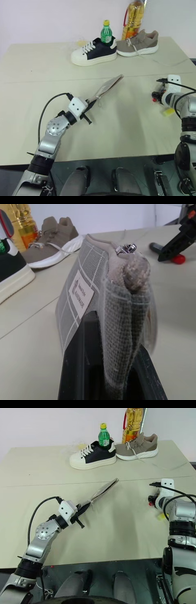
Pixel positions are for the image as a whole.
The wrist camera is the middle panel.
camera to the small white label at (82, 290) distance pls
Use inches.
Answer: That's 5 in.
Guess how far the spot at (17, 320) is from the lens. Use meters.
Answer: About 0.26 m.
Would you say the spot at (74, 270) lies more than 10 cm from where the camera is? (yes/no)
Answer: yes
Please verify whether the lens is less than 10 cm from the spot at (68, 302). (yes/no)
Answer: no
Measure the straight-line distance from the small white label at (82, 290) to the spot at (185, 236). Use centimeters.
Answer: ~24 cm
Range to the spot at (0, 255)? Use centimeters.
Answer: 33 cm from the camera.
